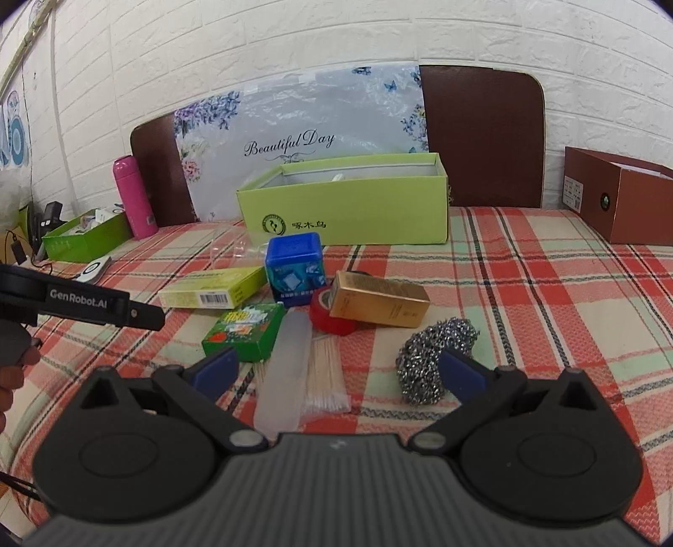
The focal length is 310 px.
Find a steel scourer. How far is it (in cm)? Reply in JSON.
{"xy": [429, 359], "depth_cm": 18.5}
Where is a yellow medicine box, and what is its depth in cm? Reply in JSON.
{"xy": [214, 290], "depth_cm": 28.5}
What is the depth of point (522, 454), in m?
0.04
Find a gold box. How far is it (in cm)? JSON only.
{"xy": [378, 298], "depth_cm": 24.6}
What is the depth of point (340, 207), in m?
0.38
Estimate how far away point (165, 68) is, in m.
0.49
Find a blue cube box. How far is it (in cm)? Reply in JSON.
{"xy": [297, 269], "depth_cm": 28.7}
